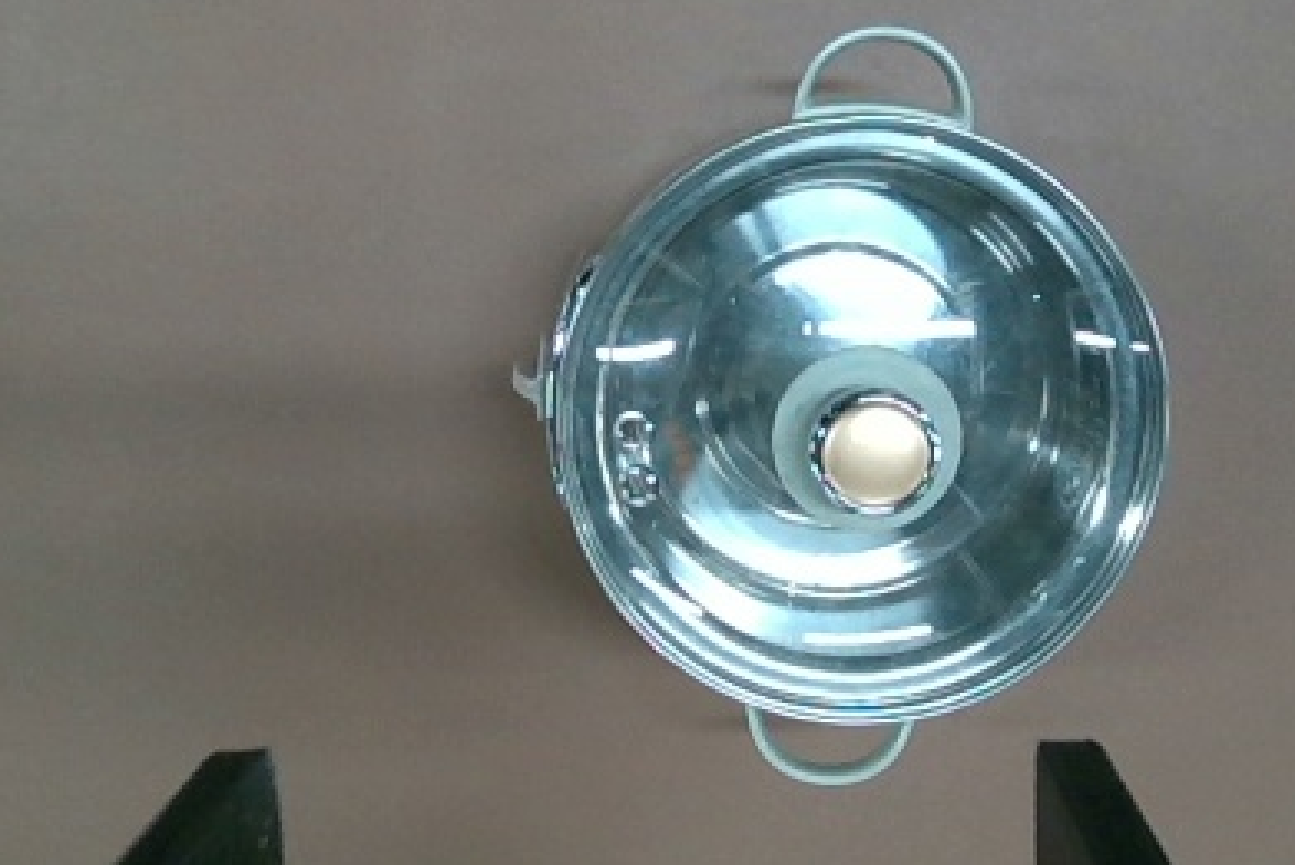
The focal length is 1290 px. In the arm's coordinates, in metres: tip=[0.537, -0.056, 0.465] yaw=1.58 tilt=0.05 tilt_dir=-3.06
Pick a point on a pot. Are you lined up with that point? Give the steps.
Pot: pixel (842, 392)
Going straight down, the gripper lands at: (715, 368)
Error right in the image ≈ 0.048 m
Error up in the image ≈ 0.006 m
Image right, in the arm's axes = (cos(yaw), sin(yaw)) = (cos(1.58), sin(1.58)) = (-0.009, 1.000)
Image up, in the arm's axes = (-sin(yaw), cos(yaw)) = (-1.000, -0.009)
Move = error right × image right + error up × image up = 0.048 × (-0.009, 1.000) + 0.006 × (-1.000, -0.009) = (-0.006, 0.048) m
Goal = tip + move = (0.537, -0.056) + (-0.006, 0.048) = (0.531, -0.008) m
Distance to move = √((-0.006)² + 0.048²) = 0.048 m
Lined up (within 0.02 m)? 0.048 ≥ 0.02, so no
